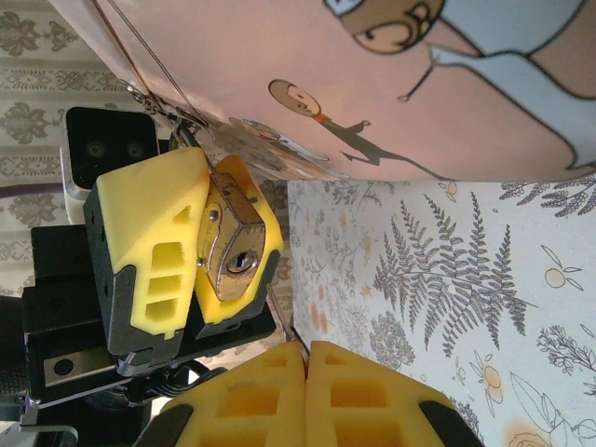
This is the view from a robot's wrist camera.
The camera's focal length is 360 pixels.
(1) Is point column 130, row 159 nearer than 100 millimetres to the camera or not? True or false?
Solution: false
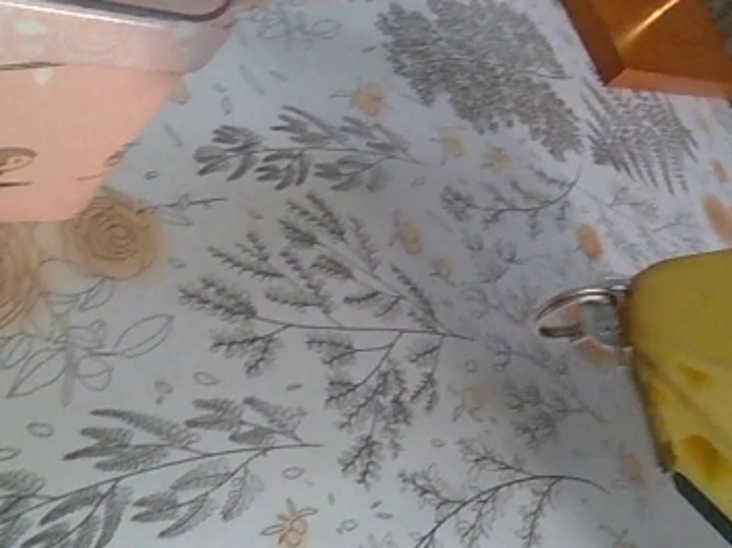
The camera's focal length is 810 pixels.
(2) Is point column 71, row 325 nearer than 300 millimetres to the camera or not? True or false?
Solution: true
